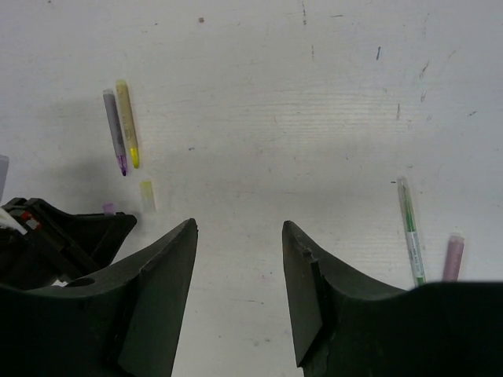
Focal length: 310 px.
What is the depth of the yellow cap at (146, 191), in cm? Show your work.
Real size ≈ 4.1 cm
Endpoints: (145, 180), (150, 212)
Size in the image = sqrt((150 - 145)^2 + (212 - 180)^2) = 32 px
Distance from the camera = focal length * real size / size in the image = 310 * 4.1 / 32 = 39.7 cm
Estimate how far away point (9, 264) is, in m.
0.257
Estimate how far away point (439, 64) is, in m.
0.282
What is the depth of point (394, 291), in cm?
7.0
